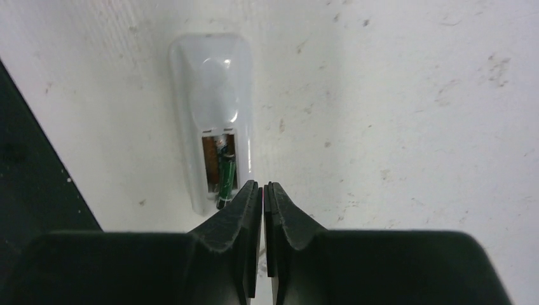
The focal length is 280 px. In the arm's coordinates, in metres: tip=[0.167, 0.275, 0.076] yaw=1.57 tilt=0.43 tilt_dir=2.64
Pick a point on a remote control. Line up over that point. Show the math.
Remote control: pixel (213, 96)
Going straight down, the gripper lands at: (245, 139)
Offset right in the picture ≈ -0.020 m
Offset up in the picture ≈ 0.037 m
Picture right, in the arm's axes = (cos(yaw), sin(yaw)) = (cos(1.57), sin(1.57)) = (0.001, 1.000)
Picture up, in the arm's axes = (-sin(yaw), cos(yaw)) = (-1.000, 0.001)
Move = offset right * picture right + offset up * picture up = -0.020 * (0.001, 1.000) + 0.037 * (-1.000, 0.001) = (-0.037, -0.020) m
Target = tip + move = (0.167, 0.275) + (-0.037, -0.020) = (0.130, 0.255) m
Length of the move = sqrt((-0.037)^2 + (-0.020)^2) = 0.042 m
Lined up to begin with (within 0.02 m)? 0.042 >= 0.02, so no
